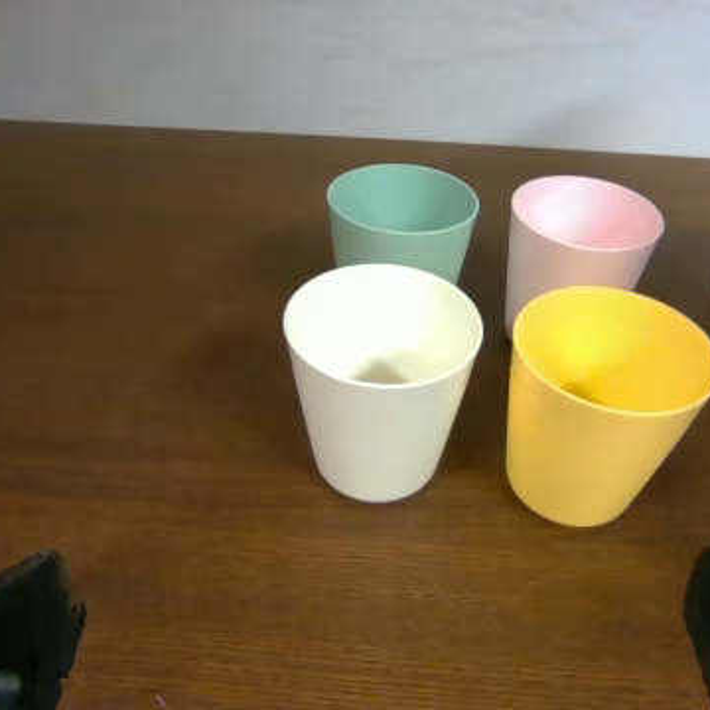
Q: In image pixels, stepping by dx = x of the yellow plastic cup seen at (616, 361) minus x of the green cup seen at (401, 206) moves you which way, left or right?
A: Right
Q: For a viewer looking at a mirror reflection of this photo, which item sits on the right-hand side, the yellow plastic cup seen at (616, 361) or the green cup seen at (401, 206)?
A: The green cup
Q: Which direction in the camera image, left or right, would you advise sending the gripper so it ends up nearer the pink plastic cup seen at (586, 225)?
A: Right
